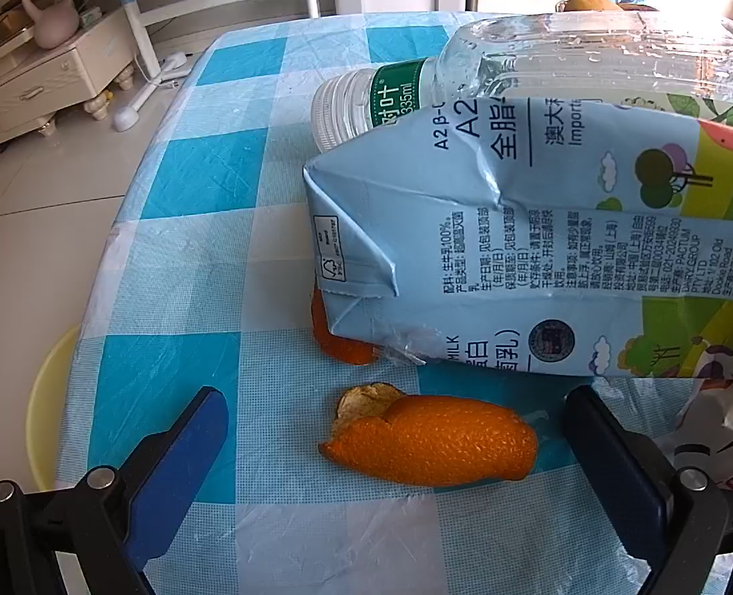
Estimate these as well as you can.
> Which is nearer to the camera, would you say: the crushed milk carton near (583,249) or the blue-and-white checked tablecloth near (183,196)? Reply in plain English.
From the camera's viewpoint, the closer of the crushed milk carton near (583,249) and the blue-and-white checked tablecloth near (183,196) is the crushed milk carton.
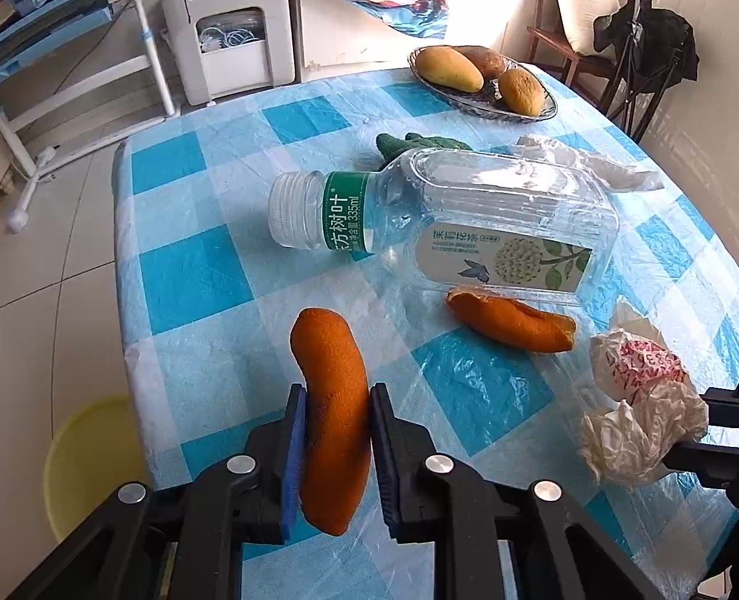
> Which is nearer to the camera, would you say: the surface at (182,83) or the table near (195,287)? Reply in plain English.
From the camera's viewpoint, the closer of the surface at (182,83) and the table near (195,287) is the table near (195,287).
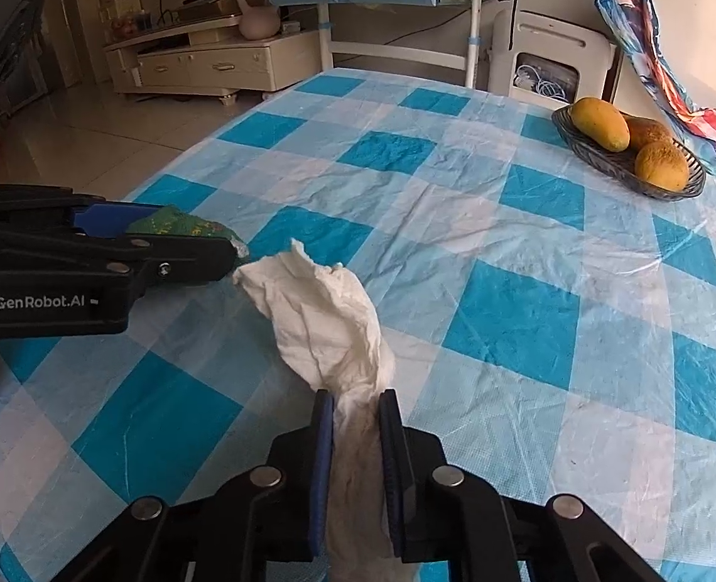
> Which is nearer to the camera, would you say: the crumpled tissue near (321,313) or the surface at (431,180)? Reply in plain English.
From the camera's viewpoint, the closer of the crumpled tissue near (321,313) and the surface at (431,180) is the crumpled tissue near (321,313).
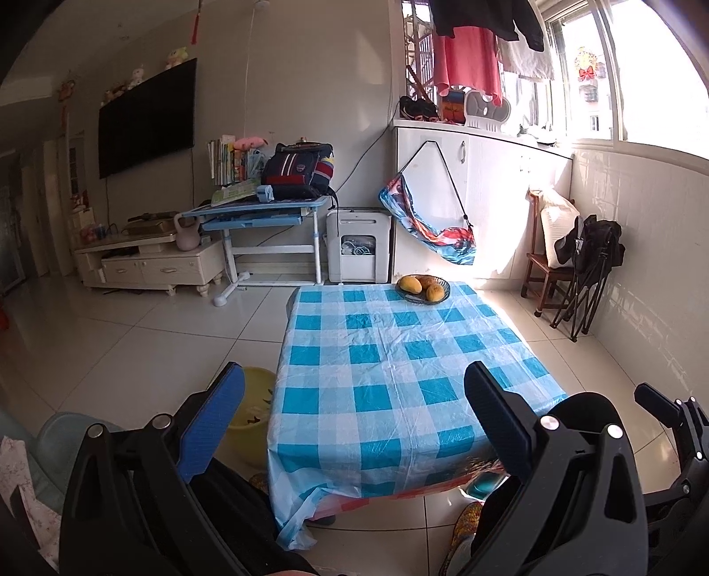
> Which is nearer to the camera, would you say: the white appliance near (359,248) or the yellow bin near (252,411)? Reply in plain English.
From the camera's viewpoint, the closer of the white appliance near (359,248) and the yellow bin near (252,411) is the yellow bin.
